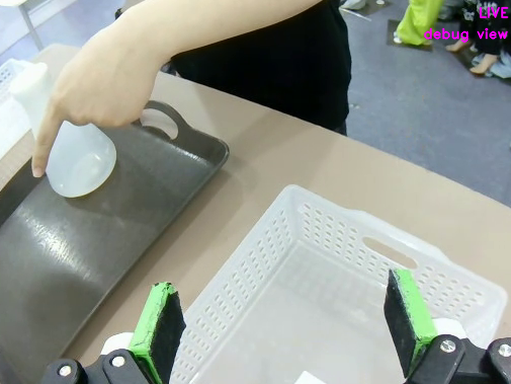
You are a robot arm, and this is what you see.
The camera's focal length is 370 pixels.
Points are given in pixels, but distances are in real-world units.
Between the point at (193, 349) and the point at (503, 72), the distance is 2.4 m.
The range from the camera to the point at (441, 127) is 1.7 m.
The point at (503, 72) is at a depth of 1.8 m.
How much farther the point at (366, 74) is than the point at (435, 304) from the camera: 1.7 m.
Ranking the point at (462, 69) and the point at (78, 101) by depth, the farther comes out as the point at (462, 69).
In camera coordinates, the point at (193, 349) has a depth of 0.3 m.
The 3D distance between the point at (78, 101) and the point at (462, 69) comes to 2.3 m.
